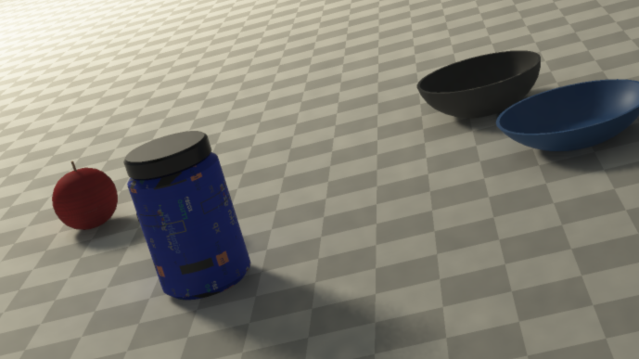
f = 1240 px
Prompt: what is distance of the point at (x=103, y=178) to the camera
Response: 46.4 inches

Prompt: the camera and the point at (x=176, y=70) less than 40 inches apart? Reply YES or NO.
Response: NO

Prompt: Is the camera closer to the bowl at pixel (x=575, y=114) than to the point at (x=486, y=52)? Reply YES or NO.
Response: YES

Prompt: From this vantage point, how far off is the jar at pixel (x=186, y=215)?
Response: 36.3 inches

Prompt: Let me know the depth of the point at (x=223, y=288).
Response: 37.3 inches

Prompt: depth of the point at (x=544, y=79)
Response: 49.5 inches

